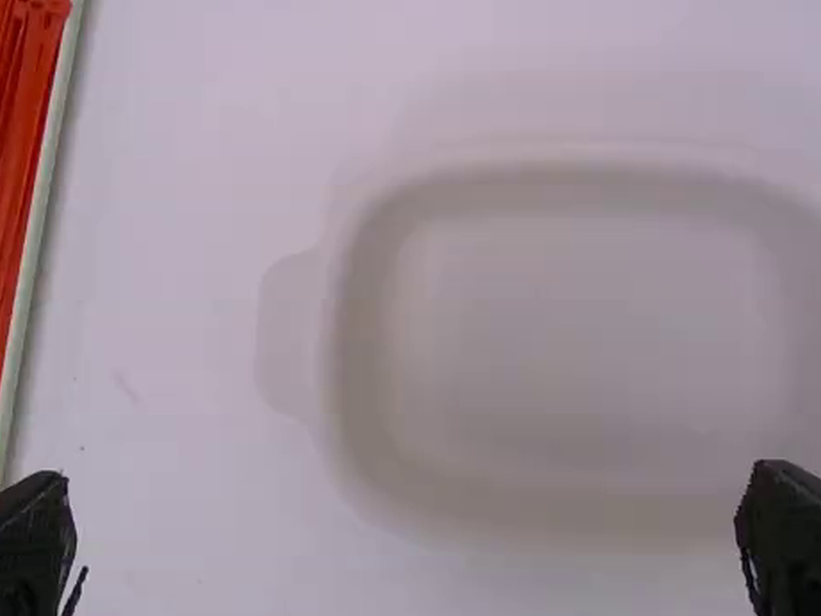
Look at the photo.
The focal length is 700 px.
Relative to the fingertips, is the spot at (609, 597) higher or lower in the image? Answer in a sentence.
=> In the image, the spot at (609, 597) appears lower than the fingertips.
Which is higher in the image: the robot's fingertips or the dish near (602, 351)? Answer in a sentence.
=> The dish near (602, 351) is higher in the image.
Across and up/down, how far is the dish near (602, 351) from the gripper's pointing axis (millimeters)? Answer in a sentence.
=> To line the gripper up with the dish near (602, 351) in its own frame, it should move 77mm right and 86mm down.
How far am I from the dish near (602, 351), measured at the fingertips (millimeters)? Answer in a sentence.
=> Measured at the fingertips, my distance to the dish near (602, 351) is 202mm.
